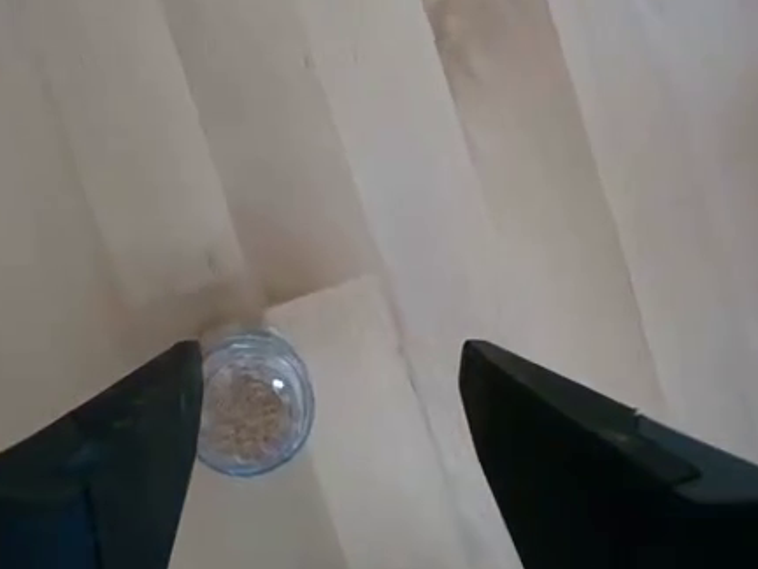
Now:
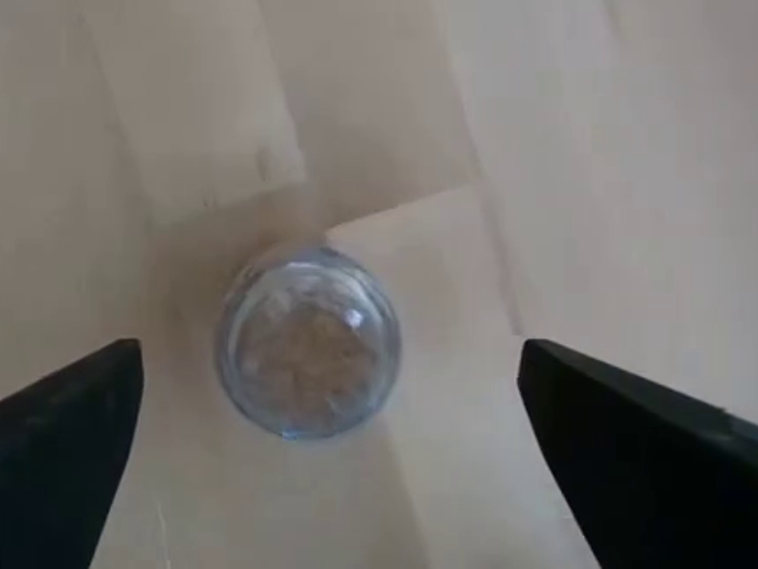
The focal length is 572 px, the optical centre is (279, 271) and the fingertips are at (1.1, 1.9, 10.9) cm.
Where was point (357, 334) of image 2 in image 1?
[280, 396]
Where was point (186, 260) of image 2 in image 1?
[151, 334]
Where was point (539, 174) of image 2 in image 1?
[426, 264]
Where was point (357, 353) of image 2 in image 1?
[279, 410]
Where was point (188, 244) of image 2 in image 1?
[152, 321]
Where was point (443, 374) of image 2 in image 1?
[354, 419]
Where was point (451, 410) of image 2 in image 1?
[362, 446]
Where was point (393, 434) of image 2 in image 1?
[317, 468]
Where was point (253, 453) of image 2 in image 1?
[207, 491]
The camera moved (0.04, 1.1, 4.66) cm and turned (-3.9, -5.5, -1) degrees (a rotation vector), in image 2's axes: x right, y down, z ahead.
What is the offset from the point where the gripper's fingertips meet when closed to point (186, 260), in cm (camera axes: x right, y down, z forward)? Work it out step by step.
In image 1: (151, 334)
Lens distortion: small
Corrected for the turn = (151, 334) rotated by (3.9, 5.5, 1) degrees = (207, 292)
Shift in y = 292 - 260 = 32 px
Pixels from centre = 292 - 271 = 21 px
Depth = (focal length * move down - pixels from centre * move ahead) / shift = (572 * 1.1 - 21 * 4.66) / 32 = (629.2 - 97.86) / 32 = 531.34 / 32 = 16.6 cm
Right of the camera = (x - centre x) * depth / focal length = (186 - 279) * 16.6 / 572 = -2.7 cm
Down from the camera = (y - centre y) * depth / focal length = (260 - 271) * 16.6 / 572 = -0.3 cm
From the fingertips = (right, down, depth) - fingertips = (-2.7, -0.3, 16.6) - (1.1, 1.9, 10.9) = (-3.8, -2.2, 5.7) cm
Would closing now pinch that exact spot? no
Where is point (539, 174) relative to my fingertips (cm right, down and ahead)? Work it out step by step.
In image 1: (426, 264)
Lens distortion: small
Corrected for the turn = (426, 264) rotated by (3.9, 5.5, 1) degrees = (487, 227)
Shift in y = 227 - 174 = 53 px
Pixels from centre = 227 - 271 = -44 px
Depth = (focal length * move down - pixels from centre * move ahead) / shift = (572 * 1.1 - (-44) * 4.66) / 53 = (629.2 - (-205.04)) / 53 = 834.24 / 53 = 15.7 cm
Right of the camera = (x - centre x) * depth / focal length = (539 - 279) * 15.7 / 572 = 7.1 cm
Down from the camera = (y - centre y) * depth / focal length = (174 - 271) * 15.7 / 572 = -2.7 cm
From the fingertips = (right, down, depth) - fingertips = (7.1, -2.7, 15.7) - (1.1, 1.9, 10.9) = (6.0, -4.6, 4.8) cm
Would closing now pinch that exact spot? no
